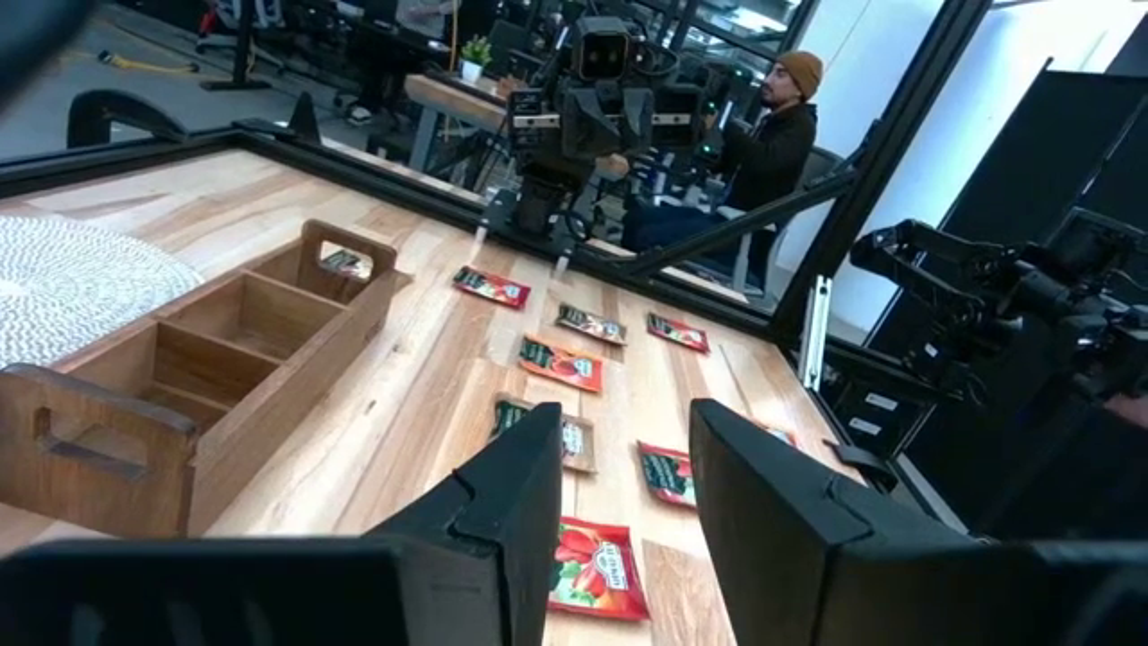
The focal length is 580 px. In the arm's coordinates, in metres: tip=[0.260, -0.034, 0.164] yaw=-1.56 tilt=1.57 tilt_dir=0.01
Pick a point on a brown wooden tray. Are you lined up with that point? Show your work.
Brown wooden tray: pixel (146, 427)
Where the gripper would land if lowered straight down: below the image
Offset right in the image ≈ -0.139 m
Offset up in the image ≈ 0.090 m
Image right, in the arm's axes = (cos(yaw), sin(yaw)) = (cos(-1.56), sin(-1.56)) = (0.011, -1.000)
Image up, in the arm's axes = (-sin(yaw), cos(yaw)) = (1.000, 0.011)
Move = offset right × image right + offset up × image up = -0.139 × (0.011, -1.000) + 0.090 × (1.000, 0.011) = (0.088, 0.140) m
New position = tip + move = (0.260, -0.034) + (0.088, 0.140) = (0.348, 0.106) m
Distance to move = √(0.088² + 0.140²) = 0.165 m
Lined up (within 0.02 m)? 0.165 ≥ 0.02, so no
